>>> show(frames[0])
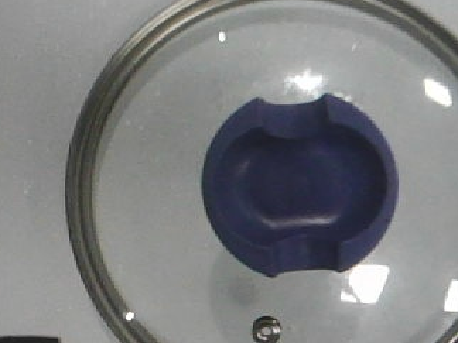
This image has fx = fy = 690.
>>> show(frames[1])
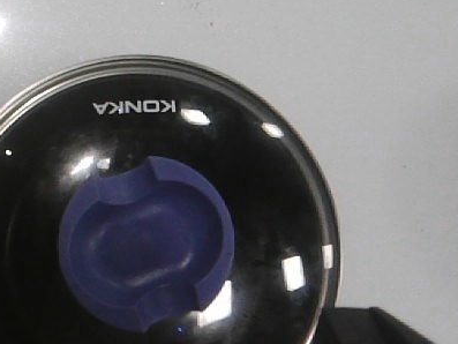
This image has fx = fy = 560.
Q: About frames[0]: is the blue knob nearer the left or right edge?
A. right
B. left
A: A.
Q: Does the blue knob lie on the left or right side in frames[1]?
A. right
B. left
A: B.
